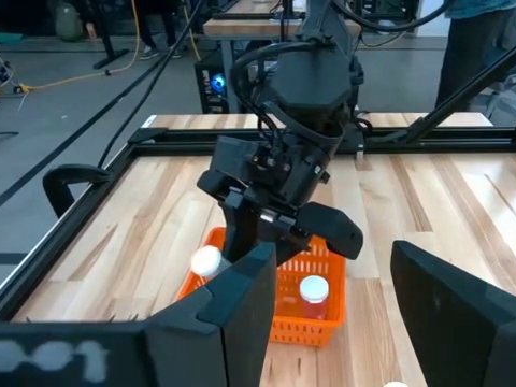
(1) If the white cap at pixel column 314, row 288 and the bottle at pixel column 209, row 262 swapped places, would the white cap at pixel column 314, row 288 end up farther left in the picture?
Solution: yes
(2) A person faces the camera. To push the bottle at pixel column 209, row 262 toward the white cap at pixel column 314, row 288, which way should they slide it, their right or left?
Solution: left
